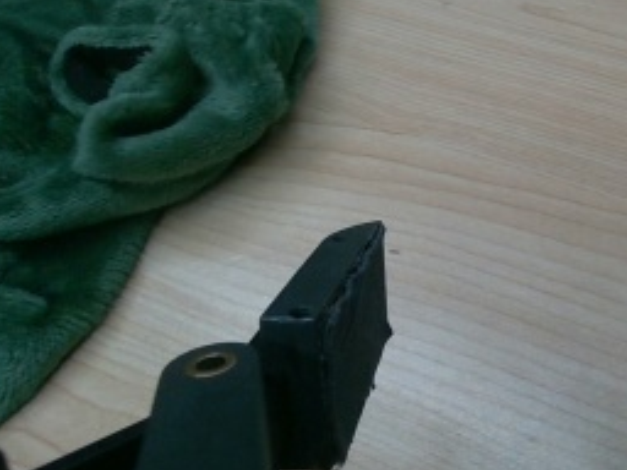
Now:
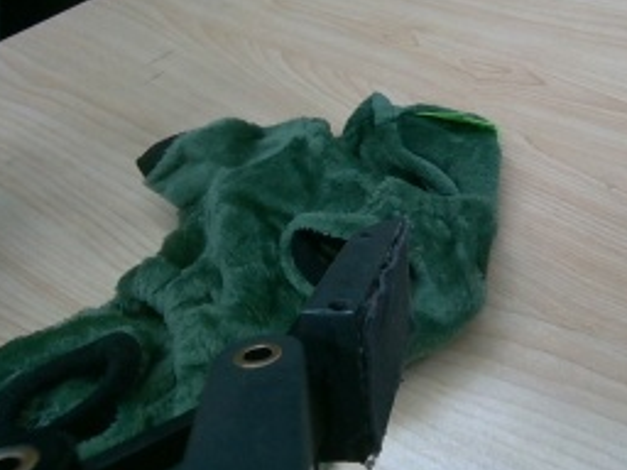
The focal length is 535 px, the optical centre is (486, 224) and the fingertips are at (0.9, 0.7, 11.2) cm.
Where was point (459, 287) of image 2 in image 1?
[248, 78]
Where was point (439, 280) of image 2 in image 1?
[228, 75]
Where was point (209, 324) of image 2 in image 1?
out of view
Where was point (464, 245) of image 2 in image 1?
[256, 36]
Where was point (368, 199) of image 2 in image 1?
[159, 17]
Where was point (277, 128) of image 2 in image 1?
out of view
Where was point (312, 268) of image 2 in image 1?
[88, 87]
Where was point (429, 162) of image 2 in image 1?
out of view
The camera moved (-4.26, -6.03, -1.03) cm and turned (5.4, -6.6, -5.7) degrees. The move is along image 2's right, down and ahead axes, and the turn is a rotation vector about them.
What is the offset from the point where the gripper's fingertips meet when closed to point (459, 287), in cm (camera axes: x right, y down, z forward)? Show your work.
Same point in image 1: (248, 78)
Lens distortion: small
Without the rotation = (248, 78) rotated by (-5.4, 6.6, 5.7) degrees = (335, 117)
Shift in y = 117 − 287 = -170 px
Pixels from centre = 117 − 224 = -107 px
Depth = (focal length × move down − pixels from centre × move ahead) ÷ shift = (535 × (-6.03) − (-107) × (-1.03)) ÷ (-170) = (-3226.05 − 110.21) ÷ (-170) = -3336.26 ÷ (-170) = 19.6 cm
Right of the camera = (x − centre x) × depth ÷ focal length = (459 − 486) × 19.6 ÷ 535 = -1.0 cm
Down from the camera = (y − centre y) × depth ÷ focal length = (287 − 224) × 19.6 ÷ 535 = 2.3 cm
Offset = (right, down, depth) − fingertips = (-1.0, 2.3, 19.6) − (0.9, 0.7, 11.2) = (-1.9, 1.6, 8.4) cm
Between the fingers? no
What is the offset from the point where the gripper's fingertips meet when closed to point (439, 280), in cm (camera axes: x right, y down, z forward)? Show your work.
Same point in image 1: (228, 75)
Lens distortion: small
Without the rotation = (228, 75) rotated by (-5.4, 6.6, 5.7) degrees = (317, 113)
Shift in y = 113 − 280 = -167 px
Pixels from centre = 113 − 224 = -111 px
Depth = (focal length × move down − pixels from centre × move ahead) ÷ shift = (535 × (-6.03) − (-111) × (-1.03)) ÷ (-167) = (-3226.05 − 114.33) ÷ (-167) = -3340.38 ÷ (-167) = 20.0 cm
Right of the camera = (x − centre x) × depth ÷ focal length = (439 − 486) × 20.0 ÷ 535 = -1.8 cm
Down from the camera = (y − centre y) × depth ÷ focal length = (280 − 224) × 20.0 ÷ 535 = 2.1 cm
Offset = (right, down, depth) − fingertips = (-1.8, 2.1, 20.0) − (0.9, 0.7, 11.2) = (-2.7, 1.4, 8.8) cm
Between the fingers? no
